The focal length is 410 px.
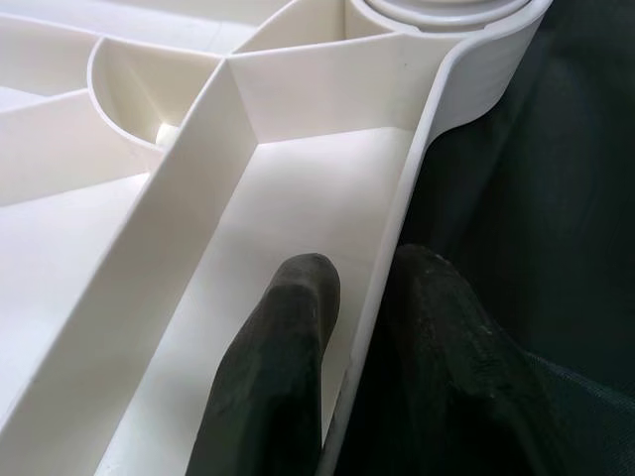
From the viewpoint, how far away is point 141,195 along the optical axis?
106mm

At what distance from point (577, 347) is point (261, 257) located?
0.303ft

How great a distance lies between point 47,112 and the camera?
0.132 m

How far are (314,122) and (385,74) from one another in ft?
0.113

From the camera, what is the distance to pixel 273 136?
15.7cm

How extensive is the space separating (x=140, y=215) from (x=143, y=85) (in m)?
0.060

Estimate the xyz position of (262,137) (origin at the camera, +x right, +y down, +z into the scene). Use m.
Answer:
(-0.023, -0.038, 0.158)

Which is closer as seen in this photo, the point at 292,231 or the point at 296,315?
the point at 296,315

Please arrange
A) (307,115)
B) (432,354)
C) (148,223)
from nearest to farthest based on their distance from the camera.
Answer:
1. (432,354)
2. (148,223)
3. (307,115)

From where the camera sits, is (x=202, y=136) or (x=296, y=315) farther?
(x=202, y=136)

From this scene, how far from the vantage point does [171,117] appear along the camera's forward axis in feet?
0.477

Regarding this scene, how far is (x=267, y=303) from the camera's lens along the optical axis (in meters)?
0.072

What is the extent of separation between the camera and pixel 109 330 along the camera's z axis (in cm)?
10.5

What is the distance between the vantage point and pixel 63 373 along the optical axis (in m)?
0.093

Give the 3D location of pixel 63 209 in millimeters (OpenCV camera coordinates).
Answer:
(-100, -10, 156)

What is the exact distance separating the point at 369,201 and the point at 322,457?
0.278ft

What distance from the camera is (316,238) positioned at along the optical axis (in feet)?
0.434

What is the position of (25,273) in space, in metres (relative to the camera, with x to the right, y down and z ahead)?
(-0.105, 0.013, 0.143)

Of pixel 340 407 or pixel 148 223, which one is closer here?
pixel 340 407

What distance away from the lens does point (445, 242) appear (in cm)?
12.7

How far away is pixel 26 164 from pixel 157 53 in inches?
2.55

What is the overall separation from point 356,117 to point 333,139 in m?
0.013

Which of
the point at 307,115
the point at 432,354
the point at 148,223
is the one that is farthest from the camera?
the point at 307,115
